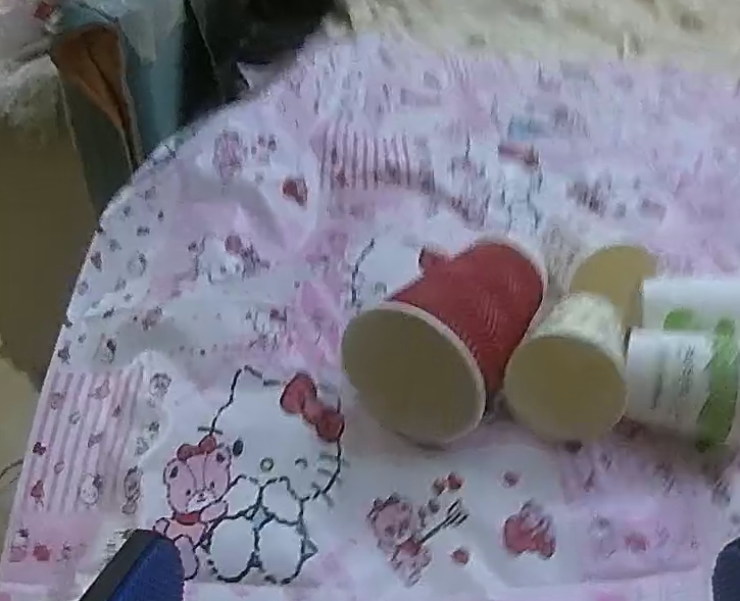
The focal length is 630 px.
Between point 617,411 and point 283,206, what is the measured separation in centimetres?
31.1

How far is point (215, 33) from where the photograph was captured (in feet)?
2.166

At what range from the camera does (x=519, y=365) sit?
0.335 m

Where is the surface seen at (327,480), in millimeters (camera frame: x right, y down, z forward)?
(-24, 94, 322)

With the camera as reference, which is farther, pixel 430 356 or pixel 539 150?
pixel 539 150

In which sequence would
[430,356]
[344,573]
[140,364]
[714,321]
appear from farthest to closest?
[140,364] → [714,321] → [430,356] → [344,573]

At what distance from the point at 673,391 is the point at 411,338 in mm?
149

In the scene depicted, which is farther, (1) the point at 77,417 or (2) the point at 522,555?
(1) the point at 77,417

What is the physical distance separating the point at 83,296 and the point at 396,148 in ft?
1.050

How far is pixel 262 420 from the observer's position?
0.346m

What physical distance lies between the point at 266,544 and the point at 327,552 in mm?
30

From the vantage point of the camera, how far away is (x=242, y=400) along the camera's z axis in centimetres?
35.8

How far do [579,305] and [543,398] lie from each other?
0.202 feet

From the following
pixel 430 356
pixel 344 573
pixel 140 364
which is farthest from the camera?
pixel 140 364

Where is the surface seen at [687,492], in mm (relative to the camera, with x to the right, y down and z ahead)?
(178, 107, 310)

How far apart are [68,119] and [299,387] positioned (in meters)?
0.341

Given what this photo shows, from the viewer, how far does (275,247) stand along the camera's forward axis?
1.583 feet

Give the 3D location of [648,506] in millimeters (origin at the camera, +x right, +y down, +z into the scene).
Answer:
(150, 111, 305)

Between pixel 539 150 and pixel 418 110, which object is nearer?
pixel 539 150

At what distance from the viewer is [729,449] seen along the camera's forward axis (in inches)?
13.00

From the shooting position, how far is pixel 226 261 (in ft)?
1.501

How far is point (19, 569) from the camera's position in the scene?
291 millimetres

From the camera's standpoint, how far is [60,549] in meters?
0.300
